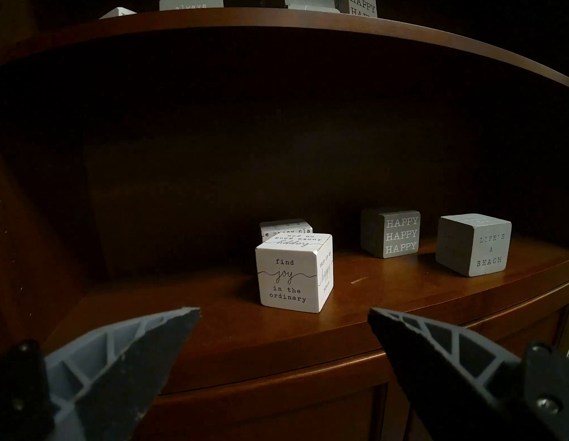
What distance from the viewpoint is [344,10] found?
38.3 cm

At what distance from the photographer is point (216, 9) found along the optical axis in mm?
213

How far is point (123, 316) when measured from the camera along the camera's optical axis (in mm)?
321

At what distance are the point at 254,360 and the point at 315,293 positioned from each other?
0.099 meters

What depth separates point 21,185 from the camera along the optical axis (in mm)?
266

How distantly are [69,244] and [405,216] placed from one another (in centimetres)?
53.3

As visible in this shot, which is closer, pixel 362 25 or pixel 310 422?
pixel 362 25

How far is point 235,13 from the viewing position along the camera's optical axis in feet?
0.712

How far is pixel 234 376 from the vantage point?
0.254 meters

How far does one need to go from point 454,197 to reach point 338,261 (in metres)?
0.385

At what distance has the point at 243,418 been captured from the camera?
0.858 ft

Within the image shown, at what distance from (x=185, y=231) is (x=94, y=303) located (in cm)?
20.0

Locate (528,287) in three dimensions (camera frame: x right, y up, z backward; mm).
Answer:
(355, -94, -342)

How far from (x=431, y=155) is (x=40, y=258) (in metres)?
0.732

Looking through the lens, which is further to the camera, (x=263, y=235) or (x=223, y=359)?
(x=263, y=235)

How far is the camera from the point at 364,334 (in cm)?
28.1

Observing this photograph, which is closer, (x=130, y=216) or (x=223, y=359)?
(x=223, y=359)

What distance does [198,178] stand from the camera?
501mm

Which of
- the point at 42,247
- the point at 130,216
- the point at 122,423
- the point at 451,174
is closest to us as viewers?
the point at 122,423

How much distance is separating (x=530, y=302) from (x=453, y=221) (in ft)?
0.557

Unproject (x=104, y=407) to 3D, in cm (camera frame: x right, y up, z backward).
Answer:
(-4.6, -4.8, -5.8)

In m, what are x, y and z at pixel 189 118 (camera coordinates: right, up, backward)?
(-0.168, 0.184, -0.480)

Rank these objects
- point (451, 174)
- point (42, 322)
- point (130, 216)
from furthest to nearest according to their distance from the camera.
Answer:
point (451, 174)
point (130, 216)
point (42, 322)
